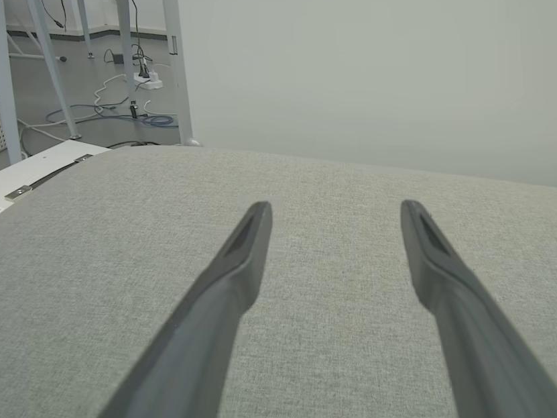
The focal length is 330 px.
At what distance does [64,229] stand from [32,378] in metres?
0.15

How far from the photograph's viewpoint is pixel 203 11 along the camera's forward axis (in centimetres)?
59.4

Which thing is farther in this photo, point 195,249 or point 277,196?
point 277,196

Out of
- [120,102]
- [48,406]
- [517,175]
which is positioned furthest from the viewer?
[120,102]

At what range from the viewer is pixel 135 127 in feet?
4.76

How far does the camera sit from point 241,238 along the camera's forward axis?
9.2 centimetres

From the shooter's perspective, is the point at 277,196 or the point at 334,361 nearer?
the point at 334,361

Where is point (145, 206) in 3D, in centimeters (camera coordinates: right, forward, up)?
(-13.4, 35.3, 0.4)

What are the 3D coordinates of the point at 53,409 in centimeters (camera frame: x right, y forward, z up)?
(-12.5, 20.0, -11.2)

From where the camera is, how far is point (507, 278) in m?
0.26

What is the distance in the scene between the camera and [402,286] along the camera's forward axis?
0.26 meters

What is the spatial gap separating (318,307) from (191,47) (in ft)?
1.93

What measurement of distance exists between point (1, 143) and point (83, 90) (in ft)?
2.54

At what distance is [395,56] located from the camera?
55.5cm

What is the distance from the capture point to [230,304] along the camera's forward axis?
0.08 meters

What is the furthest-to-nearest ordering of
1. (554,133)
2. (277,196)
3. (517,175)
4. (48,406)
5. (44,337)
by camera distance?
(517,175) > (554,133) > (277,196) > (44,337) > (48,406)

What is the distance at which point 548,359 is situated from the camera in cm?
20.6

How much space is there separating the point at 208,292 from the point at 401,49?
0.61m

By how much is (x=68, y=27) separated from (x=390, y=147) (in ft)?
9.87

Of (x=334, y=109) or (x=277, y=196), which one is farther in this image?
(x=334, y=109)

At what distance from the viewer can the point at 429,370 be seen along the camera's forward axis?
0.21m

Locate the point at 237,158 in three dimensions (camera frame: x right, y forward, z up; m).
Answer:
(-0.055, 0.456, 0.071)

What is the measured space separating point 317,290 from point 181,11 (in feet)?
1.93
